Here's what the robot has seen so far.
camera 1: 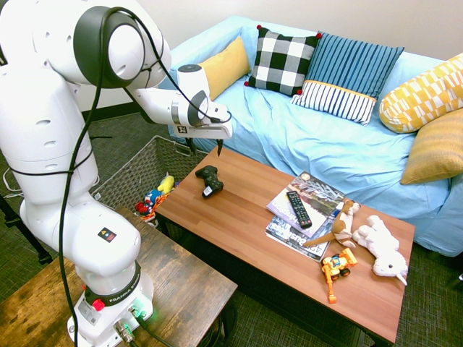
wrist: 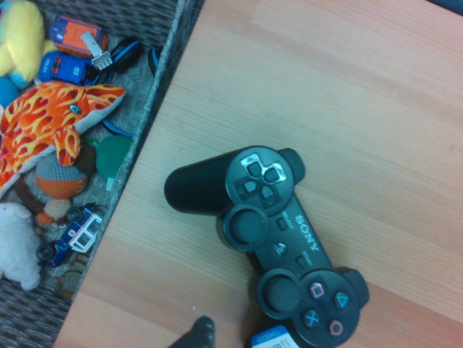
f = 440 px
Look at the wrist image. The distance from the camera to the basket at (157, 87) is 442 millimetres.
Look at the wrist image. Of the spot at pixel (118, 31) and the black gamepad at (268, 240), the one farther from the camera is the spot at pixel (118, 31).
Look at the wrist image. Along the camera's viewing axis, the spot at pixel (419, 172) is 328 millimetres out.
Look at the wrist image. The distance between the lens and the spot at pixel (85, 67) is 731 millimetres.
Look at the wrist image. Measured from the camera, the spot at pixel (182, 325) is 313 millimetres away.
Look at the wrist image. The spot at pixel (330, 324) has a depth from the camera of 272 millimetres.
